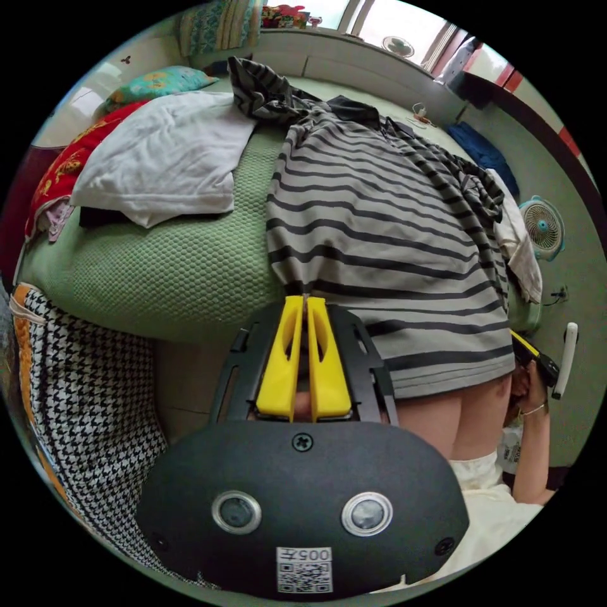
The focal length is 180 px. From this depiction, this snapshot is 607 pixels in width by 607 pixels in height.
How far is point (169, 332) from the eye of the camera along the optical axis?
26.4 cm

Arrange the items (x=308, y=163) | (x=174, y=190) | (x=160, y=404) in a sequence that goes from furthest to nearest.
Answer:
(x=160, y=404) → (x=308, y=163) → (x=174, y=190)

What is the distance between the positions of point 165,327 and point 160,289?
73 mm

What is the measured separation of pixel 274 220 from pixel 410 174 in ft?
1.264

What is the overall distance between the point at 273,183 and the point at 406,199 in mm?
268

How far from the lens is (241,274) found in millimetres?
231

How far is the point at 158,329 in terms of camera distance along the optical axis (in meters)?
0.256

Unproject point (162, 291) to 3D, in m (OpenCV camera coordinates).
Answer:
(-0.226, -0.026, 0.225)

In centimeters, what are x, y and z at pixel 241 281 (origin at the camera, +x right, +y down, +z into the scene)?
(-8.9, -3.8, 23.2)

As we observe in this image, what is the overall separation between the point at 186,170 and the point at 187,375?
81.3 centimetres

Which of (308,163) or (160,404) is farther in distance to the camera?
(160,404)

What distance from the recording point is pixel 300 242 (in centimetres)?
22.8

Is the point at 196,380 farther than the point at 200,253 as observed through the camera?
Yes

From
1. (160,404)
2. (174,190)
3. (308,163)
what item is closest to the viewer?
(174,190)

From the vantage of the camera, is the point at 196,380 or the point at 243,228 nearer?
the point at 243,228

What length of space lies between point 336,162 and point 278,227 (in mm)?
224

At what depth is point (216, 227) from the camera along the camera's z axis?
24.5cm

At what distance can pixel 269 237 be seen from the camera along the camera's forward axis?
0.231 m

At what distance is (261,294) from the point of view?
0.237m

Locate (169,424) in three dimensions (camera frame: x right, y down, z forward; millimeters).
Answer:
(-680, 578, 608)

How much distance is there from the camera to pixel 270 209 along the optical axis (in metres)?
0.232

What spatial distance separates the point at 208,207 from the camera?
0.792ft

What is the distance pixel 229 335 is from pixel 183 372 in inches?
26.56
